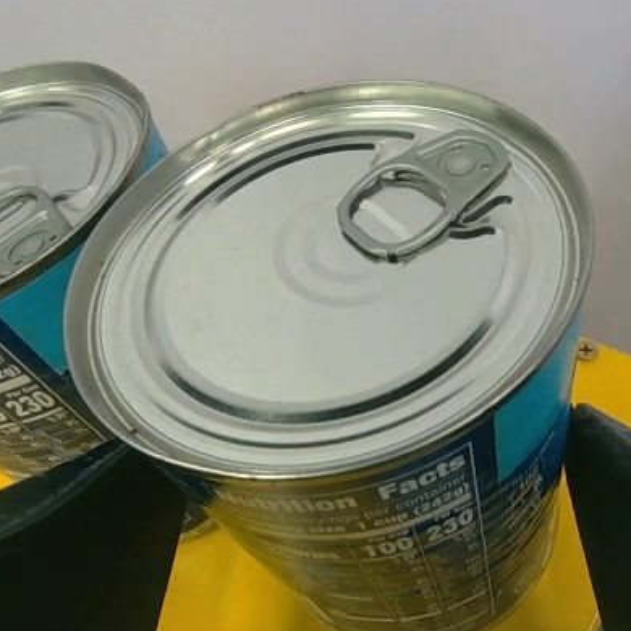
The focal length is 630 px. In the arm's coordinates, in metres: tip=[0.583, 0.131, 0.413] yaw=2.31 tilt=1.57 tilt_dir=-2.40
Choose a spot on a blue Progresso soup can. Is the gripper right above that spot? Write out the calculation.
Blue Progresso soup can: pixel (322, 314)
Spot straight below the gripper: (377, 424)
Gap right in the image: about 0.001 m
Gap up in the image: about -0.016 m (measured in the arm's xy plane; from this camera angle, the point appears above the landing spot)
Image right, in the arm's axes = (cos(yaw), sin(yaw)) = (cos(2.31), sin(2.31)) = (-0.674, 0.739)
Image up, in the arm's axes = (-sin(yaw), cos(yaw)) = (-0.739, -0.674)
Move = gap right * image right + gap up * image up = 0.001 * (-0.674, 0.739) + (-0.016) * (-0.739, -0.674) = (0.011, 0.012) m
Goal = tip + move = (0.583, 0.131) + (0.011, 0.012) = (0.594, 0.143) m
Length of the move = sqrt(0.011^2 + 0.012^2) = 0.016 m
Lined up (within 0.02 m)? 0.016 < 0.02, so yes
